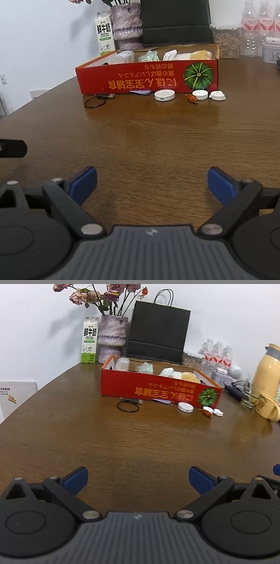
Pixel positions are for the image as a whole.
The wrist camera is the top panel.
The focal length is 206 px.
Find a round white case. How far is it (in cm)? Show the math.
Location: (165, 95)
Opposite edges: (154, 95), (175, 95)
Size in the image = 175 − 154 = 21 px
True size ≈ 4.1 cm
Depth = focal length × true size / size in the image = 206 × 4.1 / 21 = 40.2 cm
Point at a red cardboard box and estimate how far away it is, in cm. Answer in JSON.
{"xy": [147, 83], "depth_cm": 42.6}
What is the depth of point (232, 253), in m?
0.04
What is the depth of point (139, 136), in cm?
29.3
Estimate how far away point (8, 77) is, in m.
1.35
